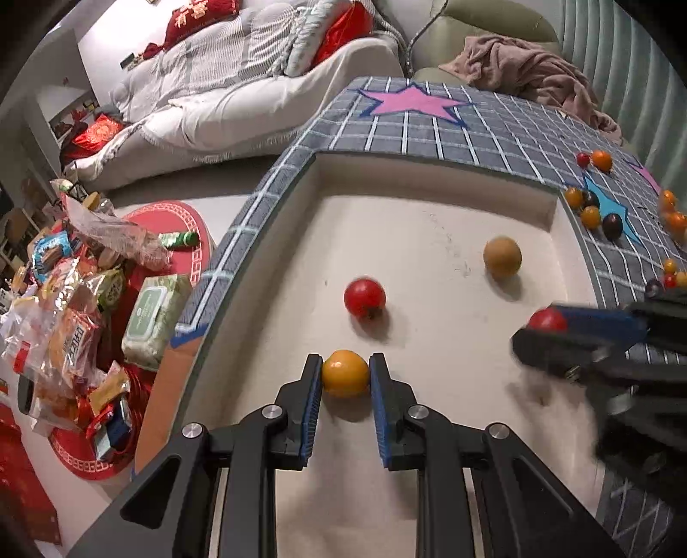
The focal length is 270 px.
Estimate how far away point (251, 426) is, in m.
0.069
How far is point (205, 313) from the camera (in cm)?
15.3
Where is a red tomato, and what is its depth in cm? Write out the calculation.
Pixel: (363, 297)
Endpoints: (344, 298), (385, 298)
Size in the image = 385 − 344 = 41 px
Real size ≈ 2.1 cm
Depth = focal length × real size / size in the image = 270 × 2.1 / 41 = 13.8 cm
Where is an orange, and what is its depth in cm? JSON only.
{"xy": [344, 371], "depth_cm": 10.9}
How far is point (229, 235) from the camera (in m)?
0.186
